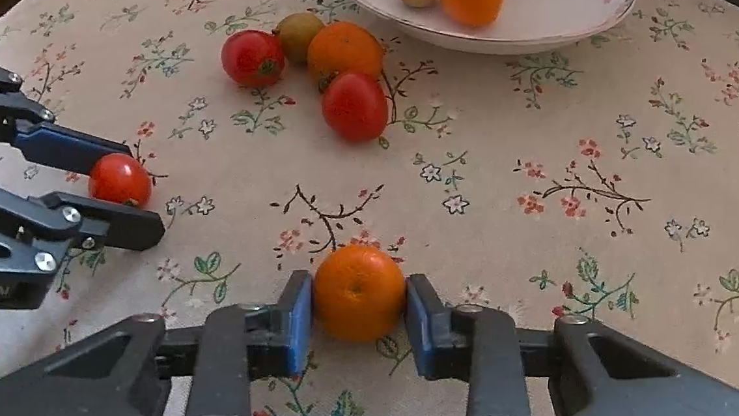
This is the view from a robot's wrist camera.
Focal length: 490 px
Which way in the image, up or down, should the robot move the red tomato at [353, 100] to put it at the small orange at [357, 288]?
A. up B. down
B
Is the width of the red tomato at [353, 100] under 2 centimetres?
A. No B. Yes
A
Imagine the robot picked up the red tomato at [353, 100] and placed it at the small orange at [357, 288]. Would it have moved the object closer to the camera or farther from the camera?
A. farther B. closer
B
